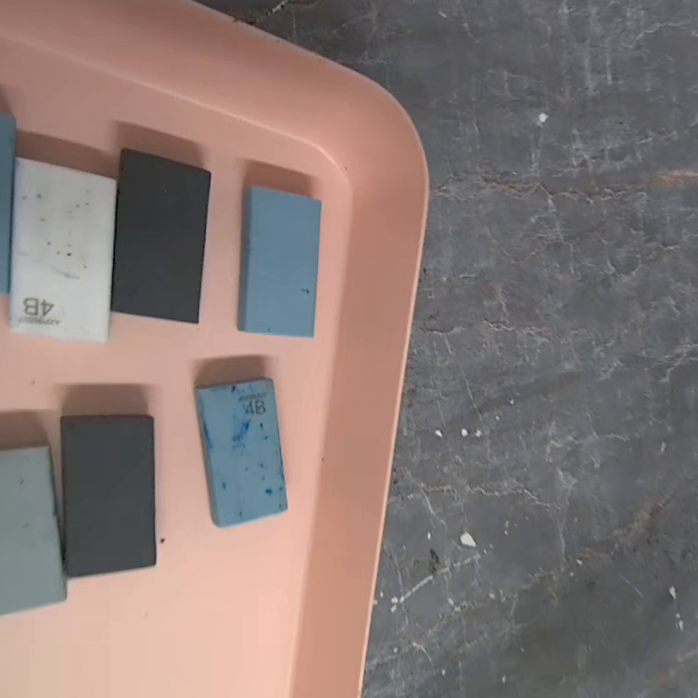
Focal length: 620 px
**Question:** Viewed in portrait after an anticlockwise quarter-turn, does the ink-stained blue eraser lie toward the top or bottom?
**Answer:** Bottom.

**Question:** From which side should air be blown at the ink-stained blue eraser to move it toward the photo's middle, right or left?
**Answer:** Left.

